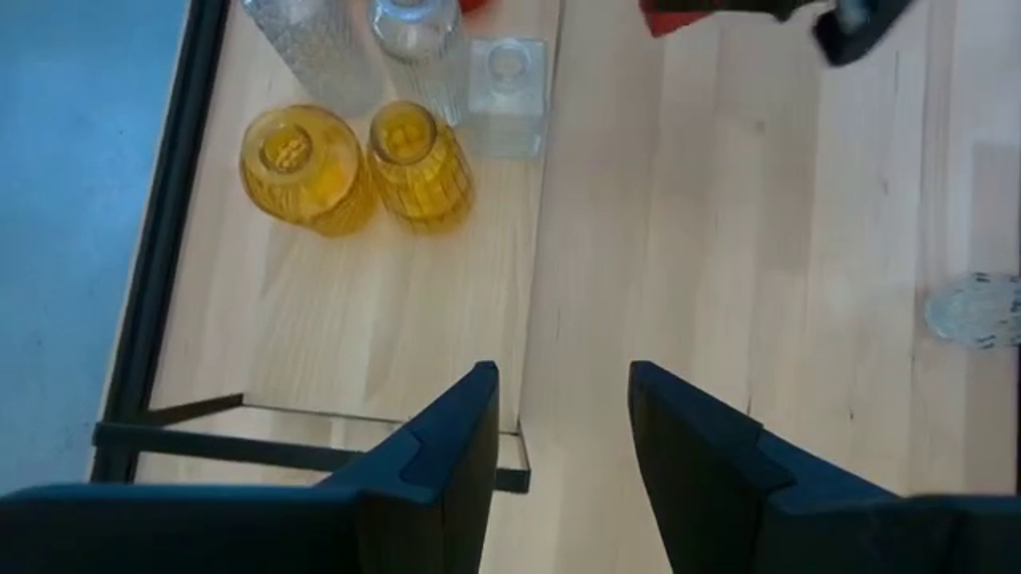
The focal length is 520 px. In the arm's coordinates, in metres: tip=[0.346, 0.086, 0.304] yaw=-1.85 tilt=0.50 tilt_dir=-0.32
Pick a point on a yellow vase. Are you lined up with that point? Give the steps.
Yellow vase: pixel (420, 169)
Spot straight below the gripper: (521, 373)
Gap right in the image ~ -0.059 m
Gap up in the image ~ 0.111 m
Image right, in the arm's axes = (cos(yaw), sin(yaw)) = (cos(-1.85), sin(-1.85)) = (-0.276, -0.961)
Image up, in the arm's axes = (-sin(yaw), cos(yaw)) = (0.961, -0.276)
Move = gap right * image right + gap up * image up = -0.059 * (-0.276, -0.961) + 0.111 * (0.961, -0.276) = (0.123, 0.026) m
Goal = tip + move = (0.346, 0.086) + (0.123, 0.026) = (0.469, 0.112) m
Distance to move = sqrt(0.123**2 + 0.026**2) = 0.126 m
Lined up (within 0.02 m)? 0.126 >= 0.02, so no
